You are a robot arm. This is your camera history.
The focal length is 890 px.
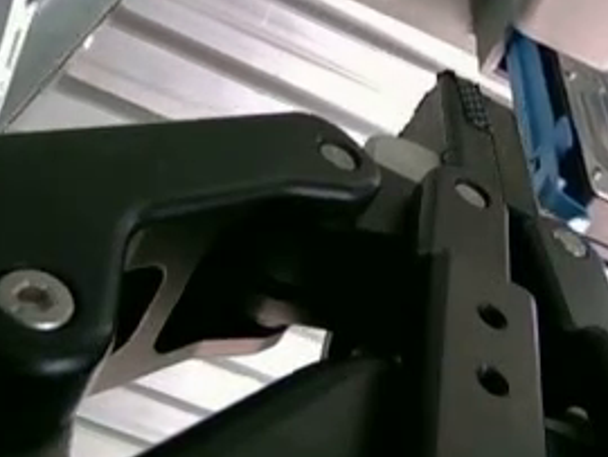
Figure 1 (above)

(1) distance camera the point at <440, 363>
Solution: About 8 centimetres.
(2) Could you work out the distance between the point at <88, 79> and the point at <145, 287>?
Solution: About 31 centimetres.
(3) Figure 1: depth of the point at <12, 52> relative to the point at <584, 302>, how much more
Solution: About 9 centimetres.
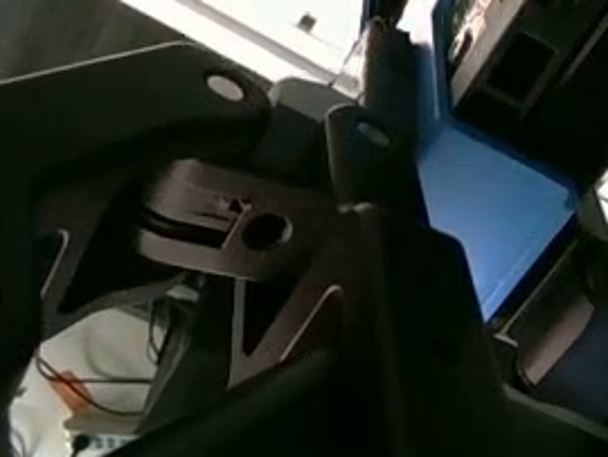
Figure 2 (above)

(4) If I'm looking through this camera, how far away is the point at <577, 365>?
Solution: About 11 centimetres.
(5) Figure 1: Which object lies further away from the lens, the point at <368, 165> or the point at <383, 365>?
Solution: The point at <368, 165>.
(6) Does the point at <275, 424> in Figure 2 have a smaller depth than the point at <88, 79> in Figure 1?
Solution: Yes.
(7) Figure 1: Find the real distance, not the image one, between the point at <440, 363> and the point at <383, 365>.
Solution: About 1 centimetre.
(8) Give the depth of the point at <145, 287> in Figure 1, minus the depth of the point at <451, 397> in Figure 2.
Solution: 2 centimetres.
